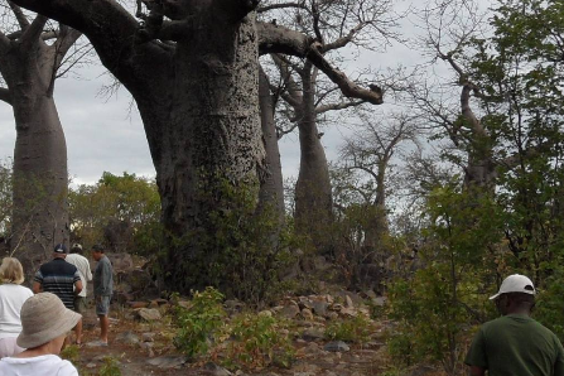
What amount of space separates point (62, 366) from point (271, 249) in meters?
9.41

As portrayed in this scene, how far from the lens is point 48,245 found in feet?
46.2

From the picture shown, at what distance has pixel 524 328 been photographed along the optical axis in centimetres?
428

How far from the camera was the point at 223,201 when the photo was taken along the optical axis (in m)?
12.1

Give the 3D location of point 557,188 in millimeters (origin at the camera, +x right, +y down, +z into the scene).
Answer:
(1965, 3, 7043)

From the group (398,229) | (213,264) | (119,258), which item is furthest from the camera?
(119,258)

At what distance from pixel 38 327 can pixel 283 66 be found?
1873cm

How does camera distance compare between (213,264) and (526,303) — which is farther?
(213,264)

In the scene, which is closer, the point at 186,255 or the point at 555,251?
the point at 555,251

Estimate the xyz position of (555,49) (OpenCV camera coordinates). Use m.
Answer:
(1.97, -1.00, 7.09)

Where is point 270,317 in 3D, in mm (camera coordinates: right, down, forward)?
(-112, 1219, 8988)

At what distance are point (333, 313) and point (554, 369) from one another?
8556 mm

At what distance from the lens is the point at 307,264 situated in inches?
637

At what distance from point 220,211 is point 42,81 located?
5.04m

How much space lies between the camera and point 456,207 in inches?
284

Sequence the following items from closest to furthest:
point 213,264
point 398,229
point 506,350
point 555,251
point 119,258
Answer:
point 506,350 → point 555,251 → point 213,264 → point 398,229 → point 119,258

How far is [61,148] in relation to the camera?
15.4 metres

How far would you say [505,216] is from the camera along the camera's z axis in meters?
7.06

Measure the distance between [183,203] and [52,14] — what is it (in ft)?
9.73

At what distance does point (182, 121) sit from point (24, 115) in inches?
159

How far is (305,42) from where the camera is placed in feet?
47.6

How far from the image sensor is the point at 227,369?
8.78 m

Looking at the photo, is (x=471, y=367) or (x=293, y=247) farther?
(x=293, y=247)
